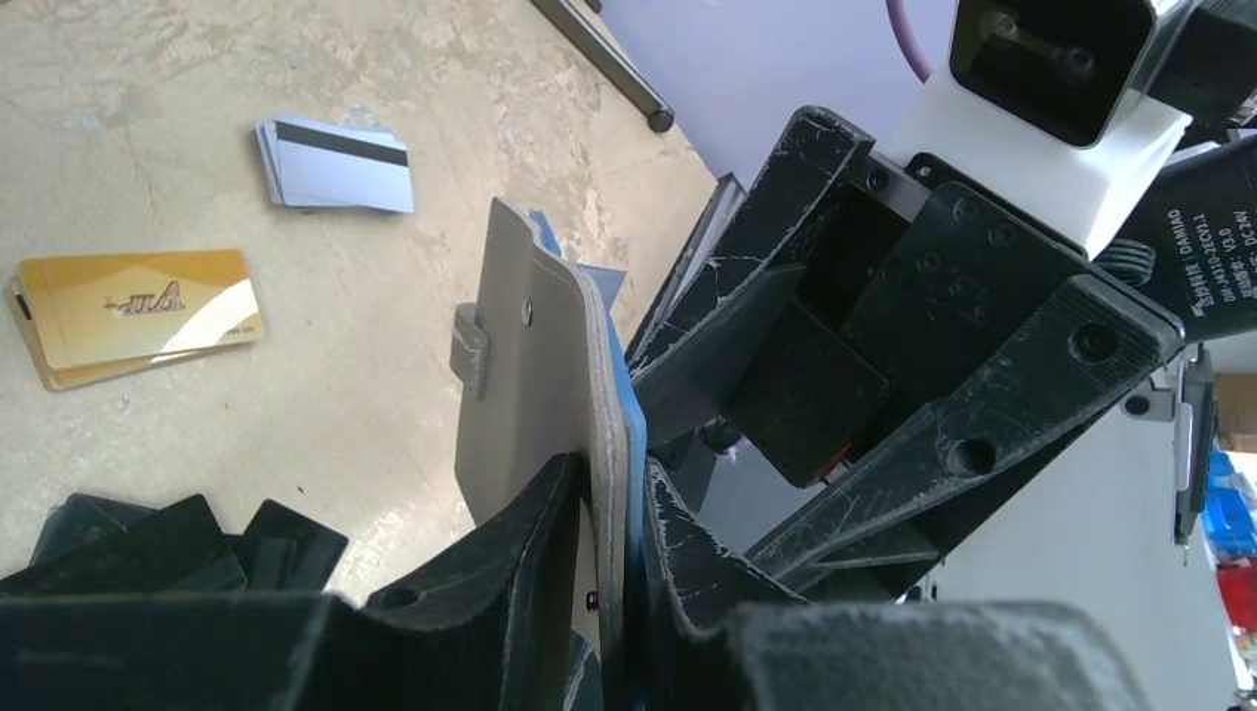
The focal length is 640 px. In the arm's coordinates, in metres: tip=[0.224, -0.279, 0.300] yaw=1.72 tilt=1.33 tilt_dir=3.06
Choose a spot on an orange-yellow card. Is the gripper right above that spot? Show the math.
Orange-yellow card: at (119, 307)
Spot straight below the gripper: (258, 555)
Gap right in the picture ≈ -0.091 m
Gap up in the picture ≈ 0.112 m
Picture right, in the arm's axes = (cos(yaw), sin(yaw)) = (cos(1.72), sin(1.72)) = (-0.149, 0.989)
Picture up, in the arm's axes = (-sin(yaw), cos(yaw)) = (-0.989, -0.149)
Move = gap right · picture right + gap up · picture up = -0.091 · (-0.149, 0.989) + 0.112 · (-0.989, -0.149) = (-0.097, -0.107) m
Target = tip + move = (0.224, -0.279) + (-0.097, -0.107) = (0.127, -0.386) m
Length of the move = √((-0.097)² + (-0.107)²) = 0.144 m
Lined up (within 0.02 m)? 0.144 ≥ 0.02, so no
